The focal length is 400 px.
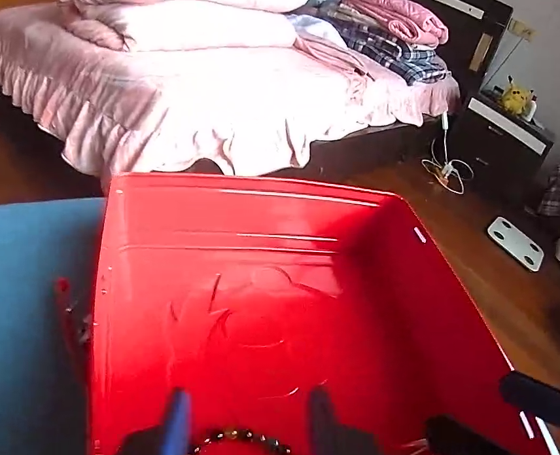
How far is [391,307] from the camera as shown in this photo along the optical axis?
0.311 metres

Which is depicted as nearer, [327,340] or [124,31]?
[327,340]

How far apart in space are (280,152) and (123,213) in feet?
2.689

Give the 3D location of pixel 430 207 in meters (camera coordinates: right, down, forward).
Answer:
(0.637, -0.099, 1.634)

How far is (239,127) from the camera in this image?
92.9cm

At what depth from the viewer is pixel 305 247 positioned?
0.330 m

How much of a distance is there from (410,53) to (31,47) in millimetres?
1405

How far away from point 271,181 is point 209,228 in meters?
0.059

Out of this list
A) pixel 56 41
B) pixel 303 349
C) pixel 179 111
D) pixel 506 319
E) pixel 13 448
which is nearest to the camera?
pixel 13 448

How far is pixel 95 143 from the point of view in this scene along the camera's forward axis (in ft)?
2.820

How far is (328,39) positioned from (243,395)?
144.1cm

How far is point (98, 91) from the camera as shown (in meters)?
0.841

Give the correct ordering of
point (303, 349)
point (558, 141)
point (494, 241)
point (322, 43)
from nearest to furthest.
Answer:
point (303, 349) → point (322, 43) → point (494, 241) → point (558, 141)

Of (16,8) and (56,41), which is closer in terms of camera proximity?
(56,41)

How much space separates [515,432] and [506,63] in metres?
2.357

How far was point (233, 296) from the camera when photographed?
0.281 meters

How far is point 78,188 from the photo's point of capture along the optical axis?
1.206m

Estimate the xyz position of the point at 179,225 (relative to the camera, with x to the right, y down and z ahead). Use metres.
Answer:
(-0.072, -0.002, 0.286)

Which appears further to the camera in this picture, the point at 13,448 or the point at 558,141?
the point at 558,141

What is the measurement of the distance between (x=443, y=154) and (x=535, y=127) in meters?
0.529

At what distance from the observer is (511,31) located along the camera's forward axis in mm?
1827

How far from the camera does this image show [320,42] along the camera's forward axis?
1.323 m

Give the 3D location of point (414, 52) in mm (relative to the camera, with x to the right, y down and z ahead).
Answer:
(556, -739, 1491)
